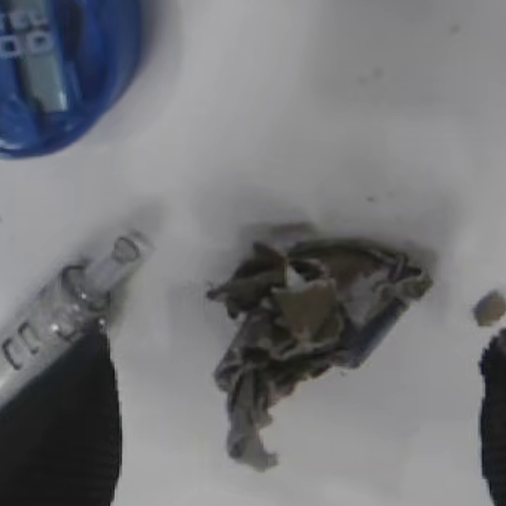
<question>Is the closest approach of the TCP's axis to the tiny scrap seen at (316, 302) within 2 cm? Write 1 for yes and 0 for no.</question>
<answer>1</answer>
